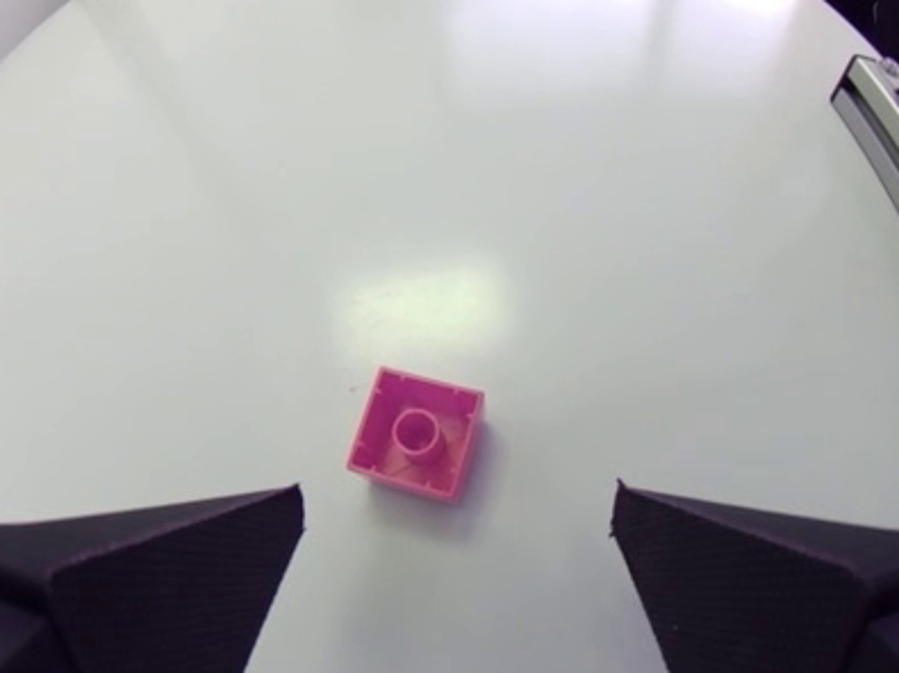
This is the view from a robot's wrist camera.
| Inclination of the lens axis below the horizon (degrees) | 66 |
